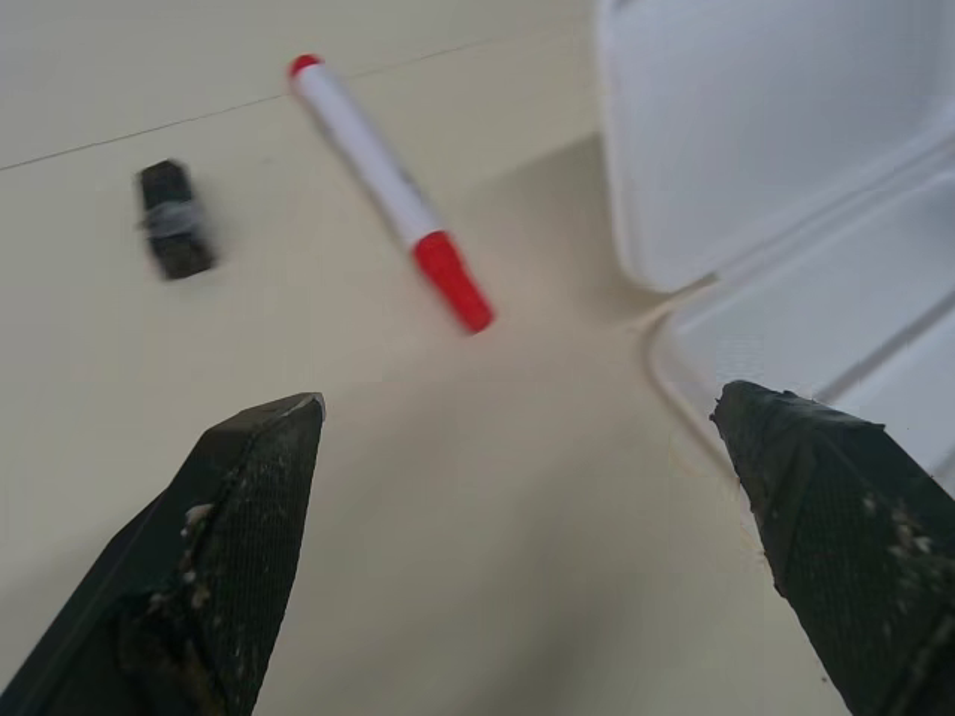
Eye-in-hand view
To pick up the red marker, how wide is it across, in centimetres? -> 1.6 cm
How far off is the red marker from whoever took this picture, in centimetres? -> 20.5 cm
